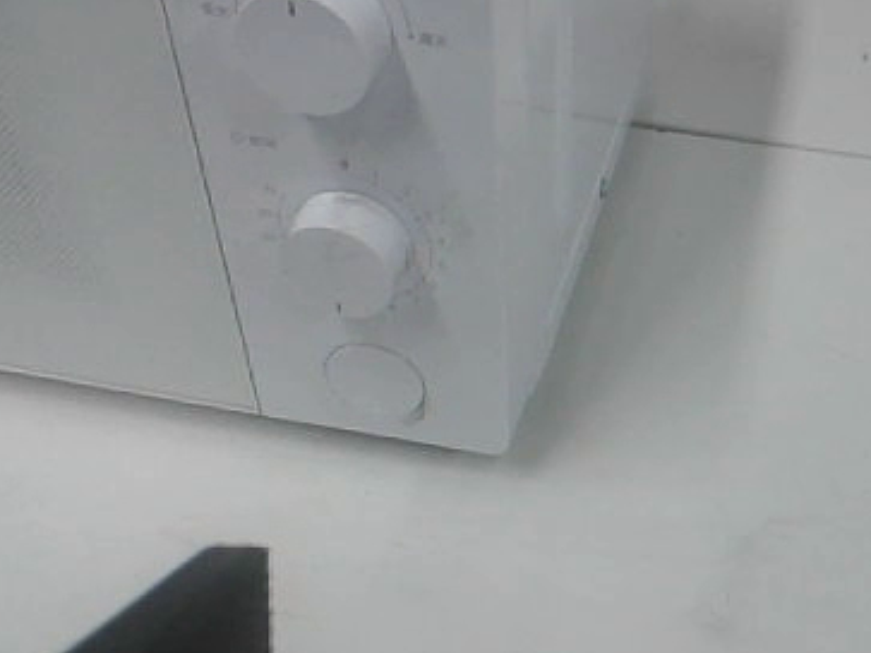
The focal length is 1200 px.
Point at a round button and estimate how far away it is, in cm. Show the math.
Pixel: (375, 382)
Edge pixels: (327, 384), (421, 384)
Span in the image = 421 - 327 = 94 px
Real span ≈ 3.4 cm
Depth = focal length × real span / span in the image = 1200 × 3.4 / 94 = 43.4 cm
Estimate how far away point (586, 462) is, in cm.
44.7
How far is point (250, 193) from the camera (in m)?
0.363
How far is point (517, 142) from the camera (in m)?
0.357
